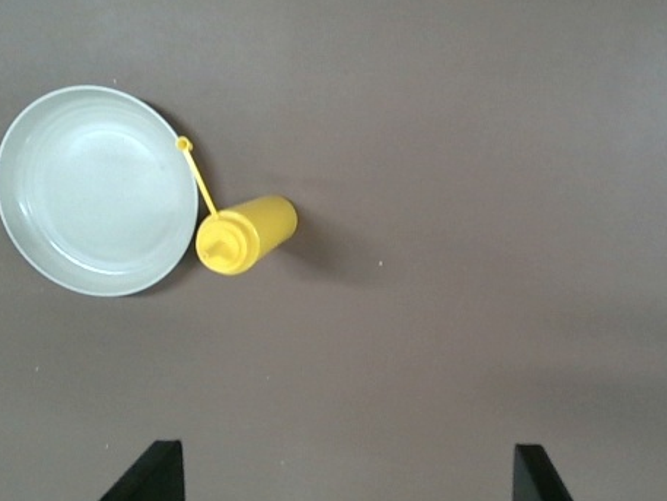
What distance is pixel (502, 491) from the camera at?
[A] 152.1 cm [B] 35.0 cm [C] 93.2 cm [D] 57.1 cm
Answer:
D
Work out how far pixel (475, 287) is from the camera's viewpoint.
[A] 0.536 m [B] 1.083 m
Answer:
A
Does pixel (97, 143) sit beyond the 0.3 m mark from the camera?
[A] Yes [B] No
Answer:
A
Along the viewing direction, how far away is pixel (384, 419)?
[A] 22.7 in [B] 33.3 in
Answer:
A
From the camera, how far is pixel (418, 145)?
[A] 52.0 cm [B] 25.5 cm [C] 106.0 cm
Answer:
A
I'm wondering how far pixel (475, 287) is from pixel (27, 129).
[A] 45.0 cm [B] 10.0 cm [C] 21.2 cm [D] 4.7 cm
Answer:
A
